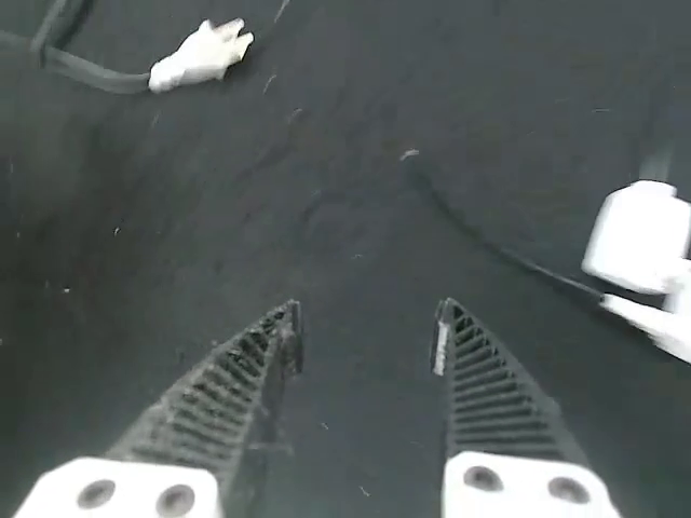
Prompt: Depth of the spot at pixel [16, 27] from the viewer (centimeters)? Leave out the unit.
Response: 26.7

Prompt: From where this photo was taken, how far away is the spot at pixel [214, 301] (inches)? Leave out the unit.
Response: 10.1

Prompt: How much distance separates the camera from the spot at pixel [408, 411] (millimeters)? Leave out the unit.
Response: 256

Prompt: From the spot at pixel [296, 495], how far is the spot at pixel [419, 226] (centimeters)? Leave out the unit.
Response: 15.4

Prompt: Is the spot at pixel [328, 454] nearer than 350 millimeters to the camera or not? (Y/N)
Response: Y

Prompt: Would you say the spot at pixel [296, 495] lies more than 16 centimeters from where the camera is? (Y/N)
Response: Y

